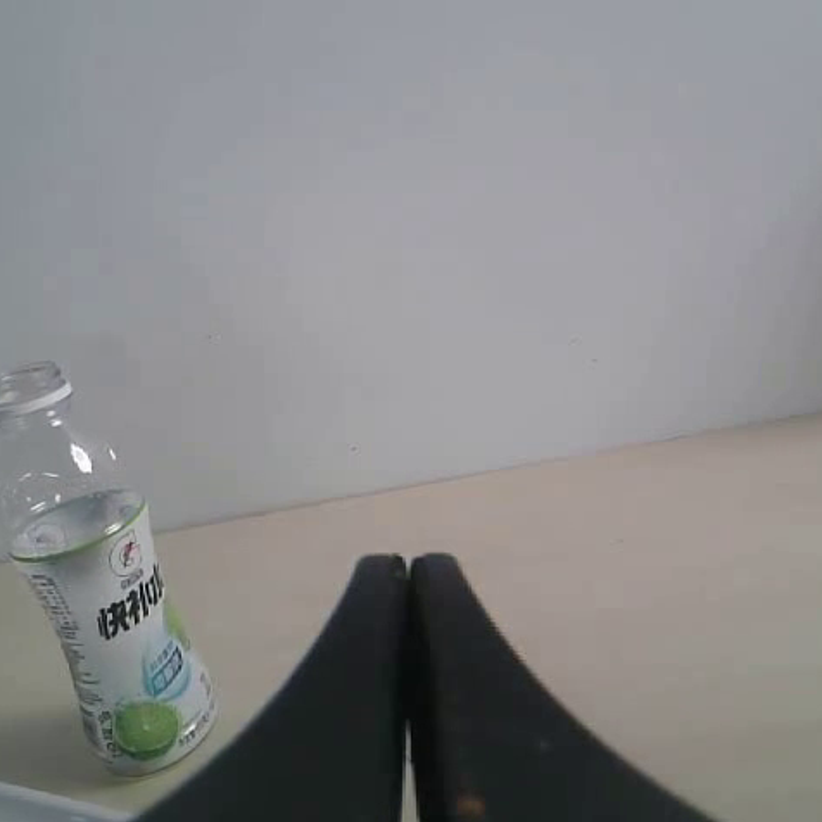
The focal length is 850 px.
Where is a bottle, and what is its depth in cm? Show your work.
Position in the image: (78, 522)
Edge pixels: (13, 372), (175, 761)
Apparent size = √((175 − 13)² + (761 − 372)²) = 421 px
Actual size ≈ 22.6 cm
Depth = focal length × actual size ÷ apparent size = 850 × 22.6 ÷ 421 = 45.6 cm
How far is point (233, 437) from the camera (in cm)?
74.0
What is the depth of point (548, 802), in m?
0.06
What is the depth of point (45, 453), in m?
0.43
